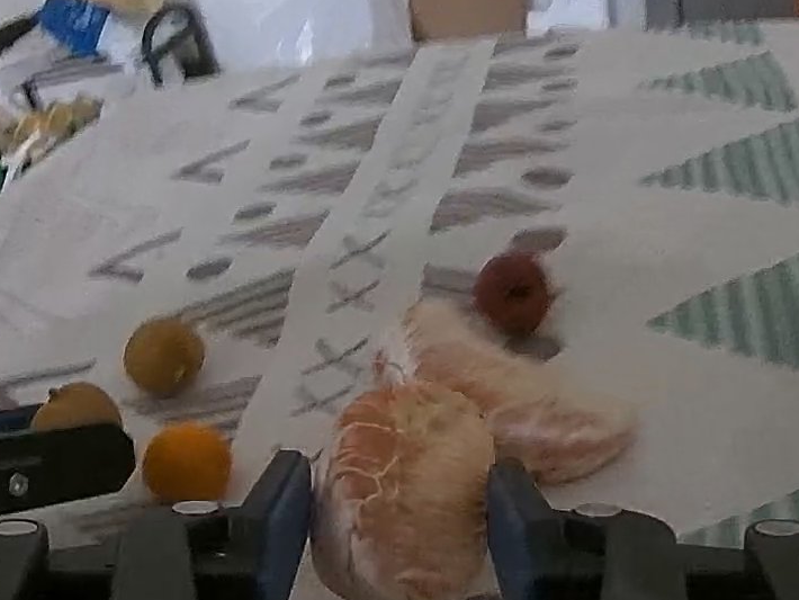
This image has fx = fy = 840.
- the small dark red fruit at 513,296 est. width: 2.4 cm
- the small greenish-brown fruit at 163,358 est. width: 2.6 cm
- distance between the small dark red fruit at 513,296 and the small greenish-brown fruit at 163,358: 11.3 cm
